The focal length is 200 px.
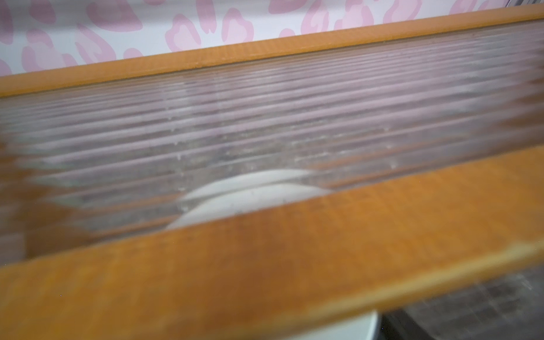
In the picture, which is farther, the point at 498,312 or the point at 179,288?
the point at 498,312

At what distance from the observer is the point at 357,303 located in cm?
5.2

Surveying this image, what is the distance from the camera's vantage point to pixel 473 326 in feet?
0.495

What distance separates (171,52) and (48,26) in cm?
15.0

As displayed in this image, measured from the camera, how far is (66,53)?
0.270m

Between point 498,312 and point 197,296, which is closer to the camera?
point 197,296

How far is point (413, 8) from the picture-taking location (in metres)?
0.359

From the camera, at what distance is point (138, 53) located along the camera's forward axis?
288 millimetres

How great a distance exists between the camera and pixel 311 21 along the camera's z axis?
32.8 centimetres

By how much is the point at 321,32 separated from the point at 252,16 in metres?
0.117

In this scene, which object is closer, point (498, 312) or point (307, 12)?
point (498, 312)

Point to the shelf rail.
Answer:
(264, 270)

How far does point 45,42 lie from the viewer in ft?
0.846

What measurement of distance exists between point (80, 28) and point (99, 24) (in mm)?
27

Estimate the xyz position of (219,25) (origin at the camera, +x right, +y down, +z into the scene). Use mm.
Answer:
(-79, -203, 294)

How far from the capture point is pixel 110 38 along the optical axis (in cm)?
27.0

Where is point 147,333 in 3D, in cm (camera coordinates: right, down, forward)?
(-2.7, 3.4, 4.2)

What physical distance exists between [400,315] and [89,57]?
425 mm
